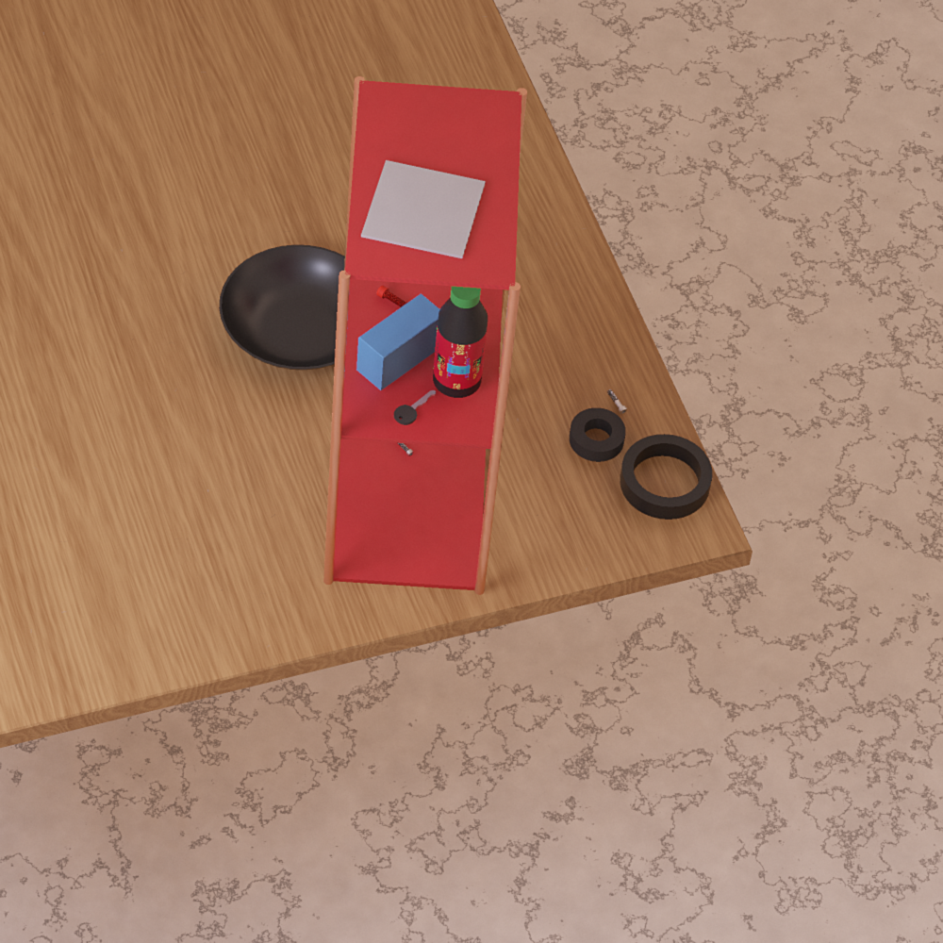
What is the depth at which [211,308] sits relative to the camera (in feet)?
12.72

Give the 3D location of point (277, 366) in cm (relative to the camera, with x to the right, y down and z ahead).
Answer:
(-21.9, -11.9, 378.4)

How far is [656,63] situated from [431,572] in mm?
1930

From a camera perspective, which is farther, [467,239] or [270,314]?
[270,314]

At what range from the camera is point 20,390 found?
378.7cm

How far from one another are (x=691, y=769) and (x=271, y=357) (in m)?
1.08

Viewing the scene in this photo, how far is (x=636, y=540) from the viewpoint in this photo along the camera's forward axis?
3716mm

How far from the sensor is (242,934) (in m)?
4.40

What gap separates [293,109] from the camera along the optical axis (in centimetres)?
407.5

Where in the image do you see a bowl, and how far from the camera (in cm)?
(285,306), 388.2 cm

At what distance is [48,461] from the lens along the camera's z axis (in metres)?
3.73

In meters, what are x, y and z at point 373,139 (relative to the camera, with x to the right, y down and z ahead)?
(-0.098, -0.333, 3.355)

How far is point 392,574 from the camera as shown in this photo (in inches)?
144.07

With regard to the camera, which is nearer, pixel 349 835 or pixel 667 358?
pixel 349 835

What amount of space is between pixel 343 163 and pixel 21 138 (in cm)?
38.8

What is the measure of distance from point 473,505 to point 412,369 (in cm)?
26.8

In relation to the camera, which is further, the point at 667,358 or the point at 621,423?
the point at 667,358

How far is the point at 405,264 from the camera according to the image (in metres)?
3.26
